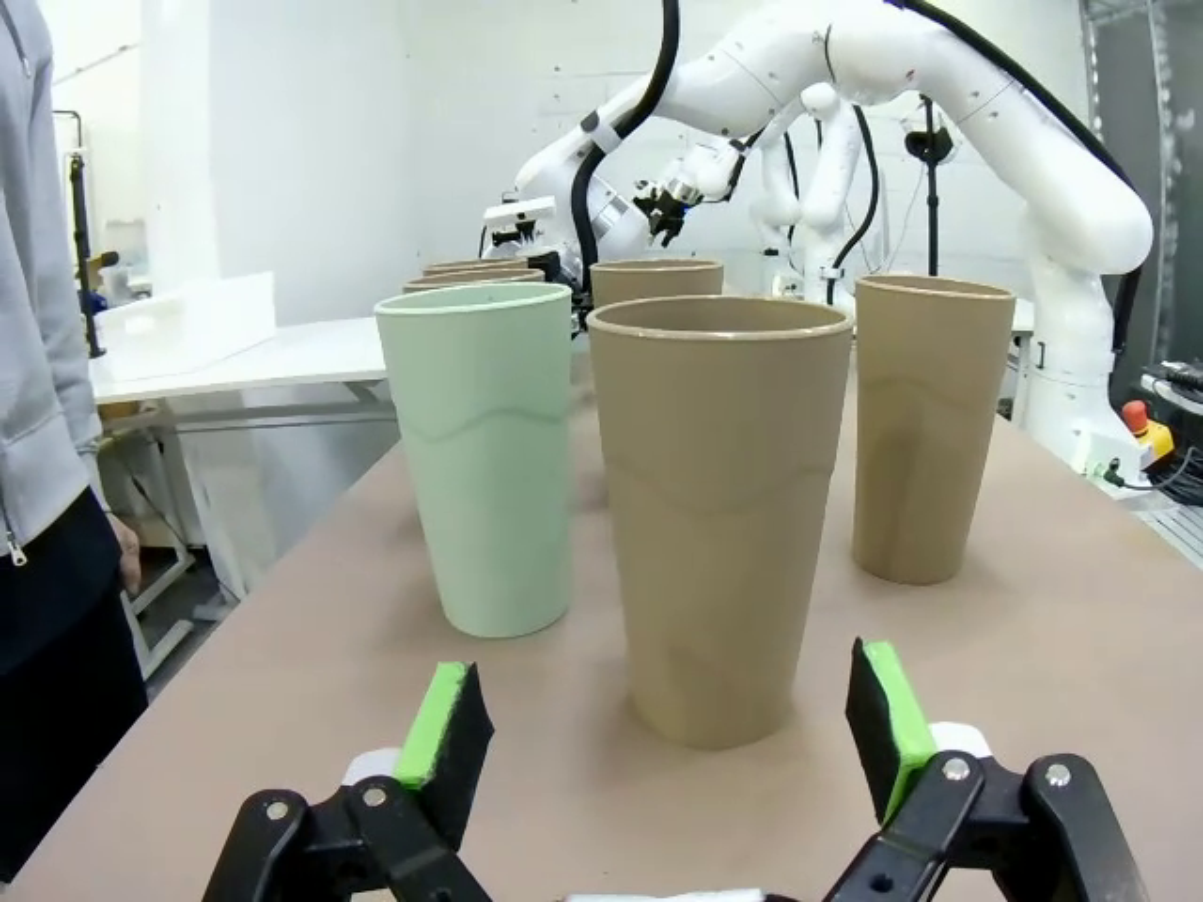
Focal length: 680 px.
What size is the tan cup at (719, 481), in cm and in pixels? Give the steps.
True size: about 17.5 cm
Endpoints: (719, 297), (719, 748)
Size in the image = 748 - 297 = 451 px
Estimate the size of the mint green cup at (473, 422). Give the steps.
True size: about 17.6 cm
Endpoints: (473, 284), (473, 636)
Size in the image = 636 - 284 = 352 px
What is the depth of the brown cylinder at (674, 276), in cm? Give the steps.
True size: about 8.0 cm
Endpoints: (593, 285), (722, 271)
Size in the image = sqrt((722 - 593)^2 + (285 - 271)^2) = 130 px
Depth = focal length * true size / size in the image = 680 * 8.0 / 130 = 41.8 cm
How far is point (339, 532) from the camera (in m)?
0.442
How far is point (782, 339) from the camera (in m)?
0.179
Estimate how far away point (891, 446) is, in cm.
32.4
